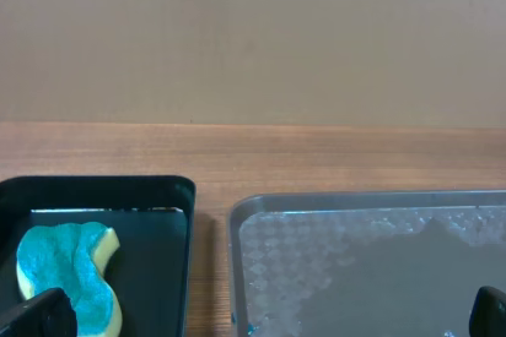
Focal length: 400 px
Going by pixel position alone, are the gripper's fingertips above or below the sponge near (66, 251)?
In the 2D image, the gripper's fingertips are below the sponge near (66, 251).
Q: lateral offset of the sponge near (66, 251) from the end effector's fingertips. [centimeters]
To line the gripper up with the sponge near (66, 251), it needs to move 15.8 cm left.
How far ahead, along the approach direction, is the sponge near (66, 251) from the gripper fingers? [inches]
The forward distance from the fingertips along the gripper's pointing direction to the sponge near (66, 251) is 6.9 in.
